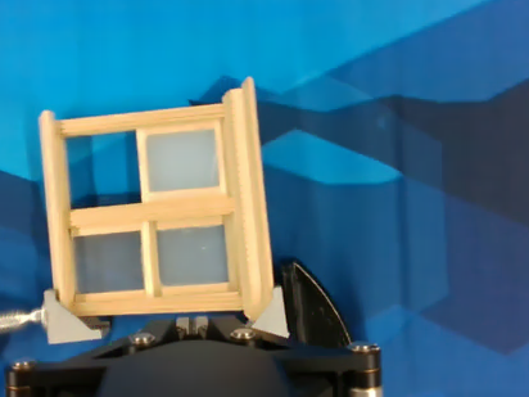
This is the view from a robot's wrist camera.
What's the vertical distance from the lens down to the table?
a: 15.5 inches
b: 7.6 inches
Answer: a
